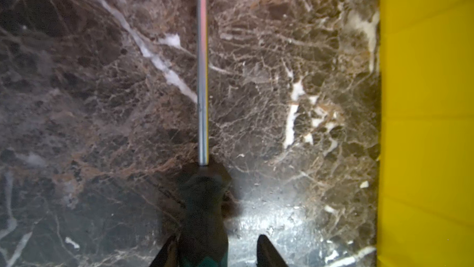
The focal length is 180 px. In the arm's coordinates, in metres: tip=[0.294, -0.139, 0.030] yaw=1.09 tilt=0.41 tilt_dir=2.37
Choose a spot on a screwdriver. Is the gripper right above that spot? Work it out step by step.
Screwdriver: at (201, 236)
Going straight down, the gripper lands at: (219, 245)
Offset right in the picture ≈ -0.010 m
Offset up in the picture ≈ 0.008 m
Picture right, in the arm's axes = (cos(yaw), sin(yaw)) = (cos(1.09), sin(1.09)) = (0.462, 0.887)
Picture up, in the arm's axes = (-sin(yaw), cos(yaw)) = (-0.887, 0.462)
Move = offset right × picture right + offset up × picture up = -0.010 × (0.462, 0.887) + 0.008 × (-0.887, 0.462) = (-0.012, -0.005) m
New position = tip + move = (0.294, -0.139) + (-0.012, -0.005) = (0.282, -0.144) m
Length of the move = √((-0.012)² + (-0.005)²) = 0.013 m
Lined up (within 0.02 m)? 0.013 < 0.02, so yes
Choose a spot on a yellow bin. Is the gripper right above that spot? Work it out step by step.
Yellow bin: at (427, 127)
Going straight down, the gripper lands at: (219, 245)
Offset right in the picture ≈ 0.106 m
Offset up in the picture ≈ 0.058 m
Picture right, in the arm's axes = (cos(yaw), sin(yaw)) = (cos(1.09), sin(1.09)) = (0.462, 0.887)
Picture up, in the arm's axes = (-sin(yaw), cos(yaw)) = (-0.887, 0.462)
Move = offset right × picture right + offset up × picture up = 0.106 × (0.462, 0.887) + 0.058 × (-0.887, 0.462) = (-0.002, 0.121) m
New position = tip + move = (0.294, -0.139) + (-0.002, 0.121) = (0.292, -0.018) m
Length of the move = √((-0.002)² + 0.121²) = 0.121 m
Lined up (within 0.02 m)? 0.121 ≥ 0.02, so no
